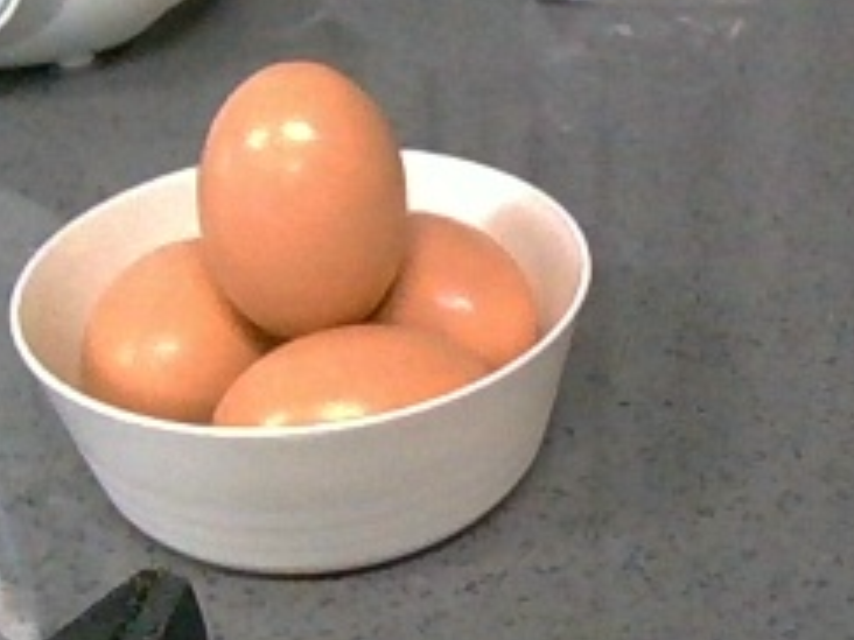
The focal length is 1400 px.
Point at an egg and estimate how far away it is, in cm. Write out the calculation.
Pixel: (299, 180)
Edge pixels: (301, 61), (301, 333)
Apparent size = 333 - 61 = 272 px
Physical size: about 5.5 cm
Distance = focal length * physical size / apparent size = 1400 * 5.5 / 272 = 28.3 cm
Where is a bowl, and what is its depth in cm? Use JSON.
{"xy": [344, 494], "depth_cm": 25.9}
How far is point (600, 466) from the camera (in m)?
0.315
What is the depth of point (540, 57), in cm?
54.1
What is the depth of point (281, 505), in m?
0.258
